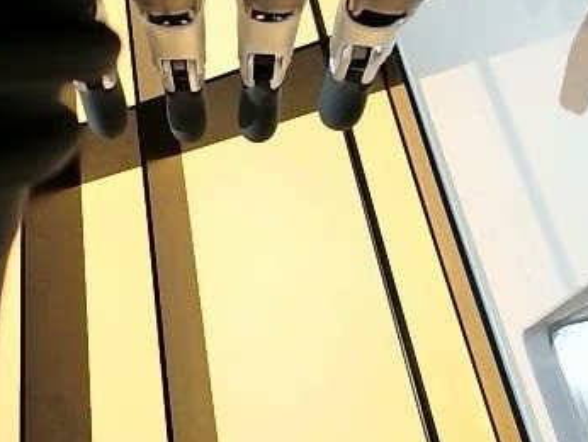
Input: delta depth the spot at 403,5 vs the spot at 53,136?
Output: 5.7 centimetres.
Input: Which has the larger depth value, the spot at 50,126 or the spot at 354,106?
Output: The spot at 354,106.
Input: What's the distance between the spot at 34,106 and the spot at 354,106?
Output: 12.9 centimetres.
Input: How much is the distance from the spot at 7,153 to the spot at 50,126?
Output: 0.6 centimetres.
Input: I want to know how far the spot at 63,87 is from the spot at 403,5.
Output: 8.0 centimetres.
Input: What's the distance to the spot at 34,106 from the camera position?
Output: 6.1 centimetres.
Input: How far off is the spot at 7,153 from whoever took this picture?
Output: 6.0 centimetres.
